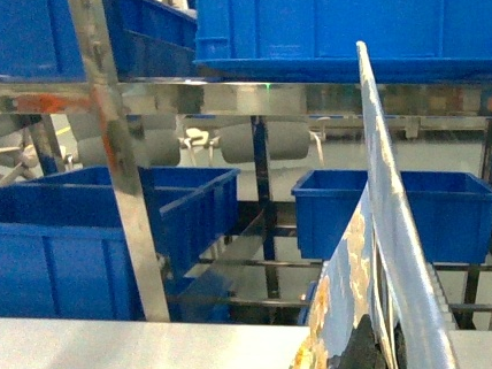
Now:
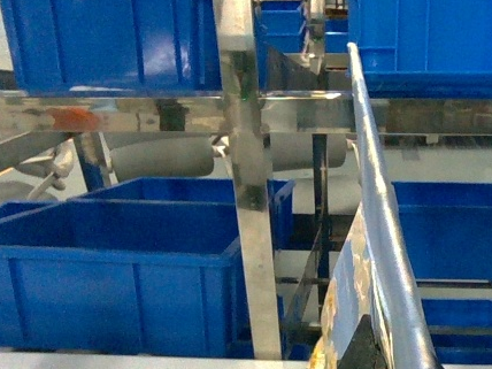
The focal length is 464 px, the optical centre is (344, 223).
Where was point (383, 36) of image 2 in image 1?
[216, 27]
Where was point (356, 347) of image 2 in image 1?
on the gripper
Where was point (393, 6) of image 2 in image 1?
[223, 0]
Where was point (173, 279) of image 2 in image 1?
[78, 251]
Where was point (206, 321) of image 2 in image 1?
[111, 290]
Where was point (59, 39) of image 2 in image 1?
out of view
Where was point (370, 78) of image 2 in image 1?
[213, 65]
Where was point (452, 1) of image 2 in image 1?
out of view
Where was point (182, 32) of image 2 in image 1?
hidden
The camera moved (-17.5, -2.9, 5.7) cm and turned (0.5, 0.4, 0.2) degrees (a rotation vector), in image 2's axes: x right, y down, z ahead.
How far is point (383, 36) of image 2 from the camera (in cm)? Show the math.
Same point in image 1: (216, 27)
Lens distortion: small
With the camera's turn undone = (216, 27) rotated by (-0.5, -0.4, -0.2) degrees = (212, 32)
Disparity in x = 212 - 383 = -171 px
Pixels from centre = 212 - 344 = -132 px
Depth = (focal length * move right - pixels from centre * move ahead) / disparity = (464 * (-17.5) - (-132) * 5.7) / (-171) = (-8120 - (-752.4)) / (-171) = -7367.6 / (-171) = 43.1 cm
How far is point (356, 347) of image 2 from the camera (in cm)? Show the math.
Same point in image 1: it moves with the camera, so can't triangulate
Depth by eye ~ 8.5 cm
